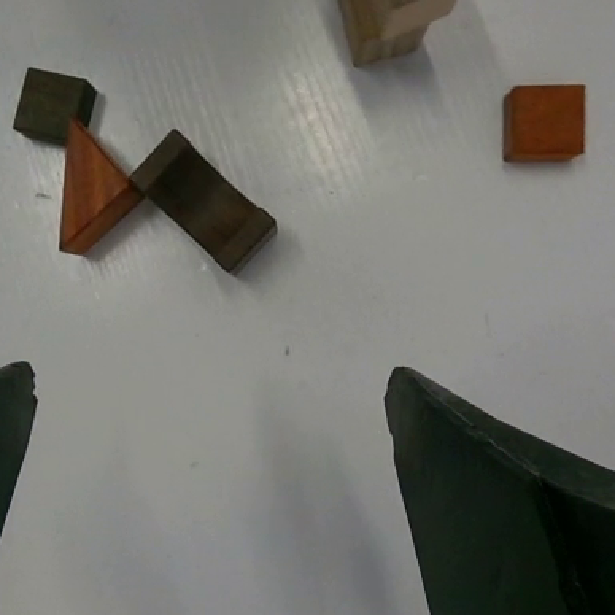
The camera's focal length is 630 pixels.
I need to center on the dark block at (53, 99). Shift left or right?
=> left
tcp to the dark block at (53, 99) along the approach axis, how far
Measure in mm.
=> 171
